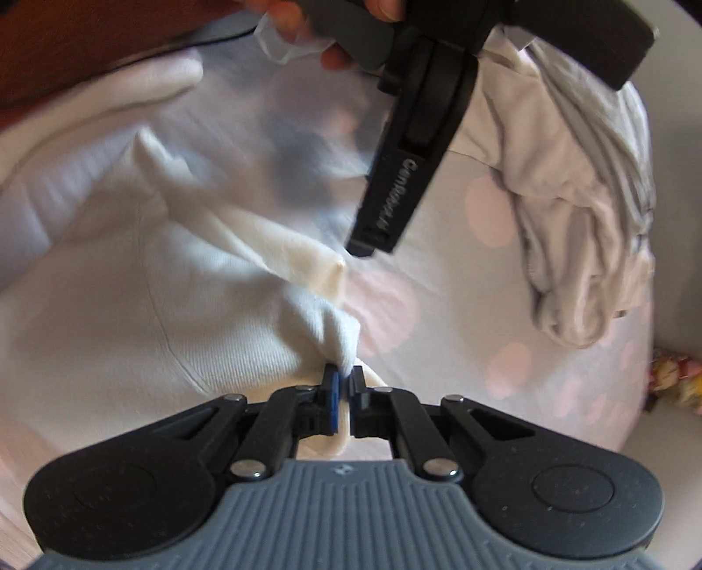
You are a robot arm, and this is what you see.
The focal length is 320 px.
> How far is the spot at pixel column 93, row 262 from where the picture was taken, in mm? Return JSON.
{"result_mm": 177}
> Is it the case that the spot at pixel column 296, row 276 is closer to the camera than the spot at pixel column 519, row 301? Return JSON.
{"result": true}
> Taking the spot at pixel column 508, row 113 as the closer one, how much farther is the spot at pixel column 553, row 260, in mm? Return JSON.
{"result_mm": 50}
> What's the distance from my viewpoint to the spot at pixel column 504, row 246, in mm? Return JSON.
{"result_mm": 301}
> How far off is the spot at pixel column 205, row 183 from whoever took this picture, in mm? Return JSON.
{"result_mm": 200}
